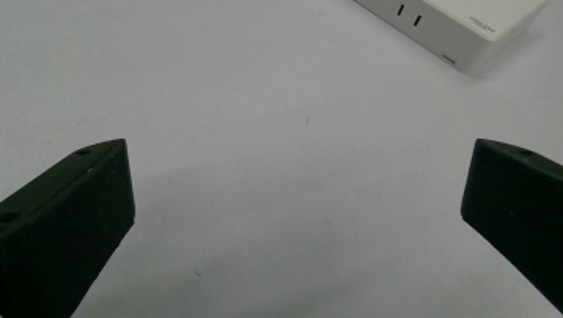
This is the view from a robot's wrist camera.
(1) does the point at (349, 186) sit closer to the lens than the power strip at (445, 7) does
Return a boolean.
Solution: True
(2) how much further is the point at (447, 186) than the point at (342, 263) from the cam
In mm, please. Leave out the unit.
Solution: 25
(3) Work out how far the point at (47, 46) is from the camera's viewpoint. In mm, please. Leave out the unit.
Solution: 166
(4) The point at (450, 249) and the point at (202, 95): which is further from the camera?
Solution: point at (202, 95)
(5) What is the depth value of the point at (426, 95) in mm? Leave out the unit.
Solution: 184
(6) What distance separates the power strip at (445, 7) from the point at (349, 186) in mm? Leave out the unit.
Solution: 125
